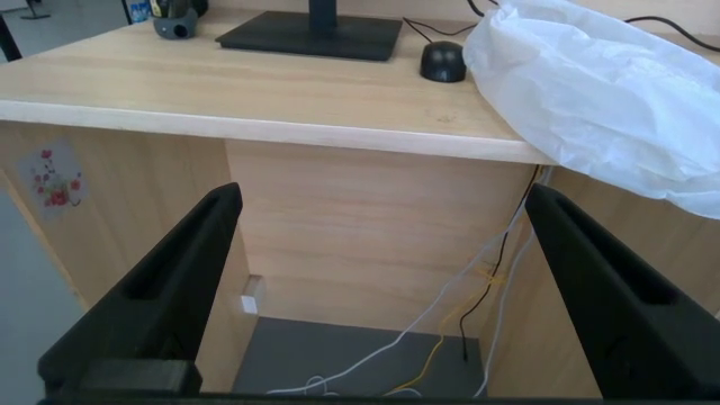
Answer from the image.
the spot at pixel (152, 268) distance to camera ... 8.9cm.
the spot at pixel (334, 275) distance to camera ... 105.8cm.
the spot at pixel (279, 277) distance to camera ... 109.1cm.
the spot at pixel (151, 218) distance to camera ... 64.3cm.
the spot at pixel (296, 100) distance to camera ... 33.6cm.
